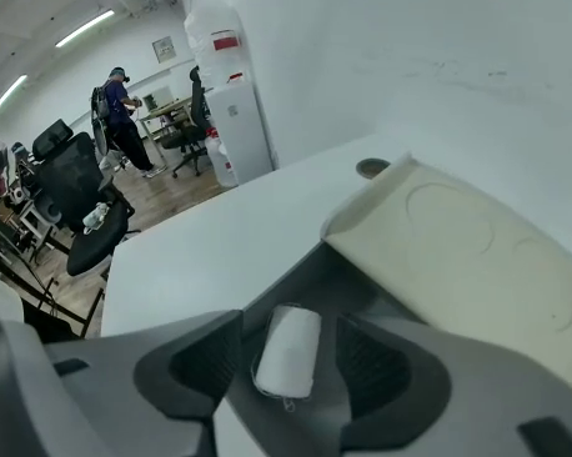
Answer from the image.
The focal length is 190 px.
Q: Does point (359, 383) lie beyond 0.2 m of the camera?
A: No
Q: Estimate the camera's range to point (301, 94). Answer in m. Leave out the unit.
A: 0.539
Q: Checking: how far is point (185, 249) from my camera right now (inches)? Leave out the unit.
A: 9.2
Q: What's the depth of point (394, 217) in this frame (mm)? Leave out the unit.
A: 122
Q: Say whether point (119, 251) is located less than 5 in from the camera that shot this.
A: No
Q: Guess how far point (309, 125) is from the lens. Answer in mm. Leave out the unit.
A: 593
